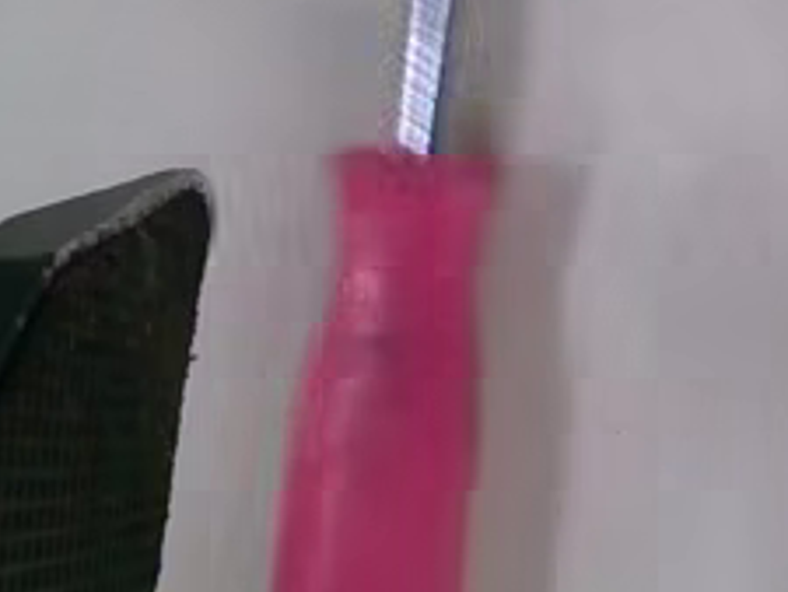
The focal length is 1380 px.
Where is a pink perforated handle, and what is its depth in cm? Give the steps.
Pixel: (379, 474)
Edge pixels: (281, 529), (459, 551)
Apparent size = sqrt((459 - 281)^2 + (551 - 529)^2) = 179 px
Real size ≈ 2.0 cm
Depth = focal length * real size / apparent size = 1380 * 2.0 / 179 = 15.4 cm
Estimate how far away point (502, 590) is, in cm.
16.1
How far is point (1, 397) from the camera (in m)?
0.065
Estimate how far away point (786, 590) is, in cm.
15.5
